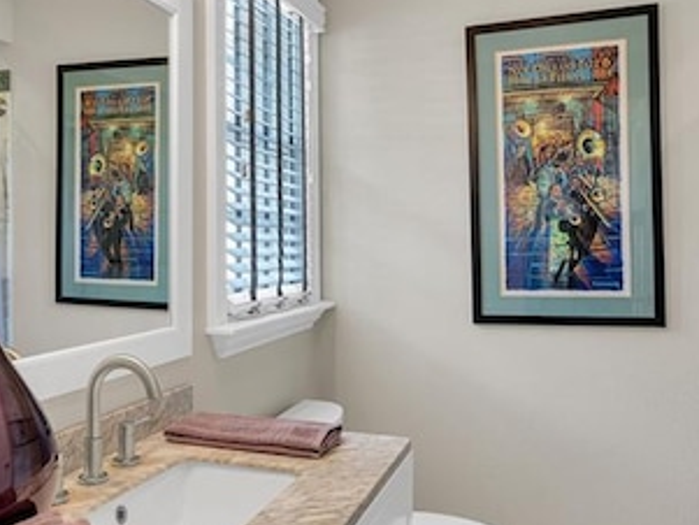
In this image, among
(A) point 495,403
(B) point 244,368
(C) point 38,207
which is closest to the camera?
(C) point 38,207

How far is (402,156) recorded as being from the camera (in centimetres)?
256

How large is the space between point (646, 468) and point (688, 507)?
171 mm

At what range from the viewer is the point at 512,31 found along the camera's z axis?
2411 mm

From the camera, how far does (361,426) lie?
2.62 m

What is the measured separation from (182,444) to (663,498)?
5.39ft

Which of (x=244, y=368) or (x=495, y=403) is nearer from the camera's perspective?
(x=244, y=368)

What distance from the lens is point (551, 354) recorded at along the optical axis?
2407 mm

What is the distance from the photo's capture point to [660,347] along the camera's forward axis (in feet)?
7.57

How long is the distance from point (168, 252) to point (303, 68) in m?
1.13

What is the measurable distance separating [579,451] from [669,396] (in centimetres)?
35

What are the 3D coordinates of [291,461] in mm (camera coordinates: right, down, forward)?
(-119, 403, 1411)

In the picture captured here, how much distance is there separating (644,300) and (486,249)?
54 cm

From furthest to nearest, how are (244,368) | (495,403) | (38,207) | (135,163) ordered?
(495,403)
(244,368)
(135,163)
(38,207)

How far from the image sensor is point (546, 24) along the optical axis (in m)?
2.38

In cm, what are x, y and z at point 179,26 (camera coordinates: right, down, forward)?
(-43, -59, 172)

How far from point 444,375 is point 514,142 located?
859mm

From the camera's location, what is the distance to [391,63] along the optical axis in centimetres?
258

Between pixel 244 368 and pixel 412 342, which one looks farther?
pixel 412 342

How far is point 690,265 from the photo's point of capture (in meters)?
2.27

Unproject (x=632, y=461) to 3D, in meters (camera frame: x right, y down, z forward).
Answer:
(0.94, 0.66, 2.34)

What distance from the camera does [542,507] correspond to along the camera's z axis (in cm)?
243

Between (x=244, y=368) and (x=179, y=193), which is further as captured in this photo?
(x=244, y=368)
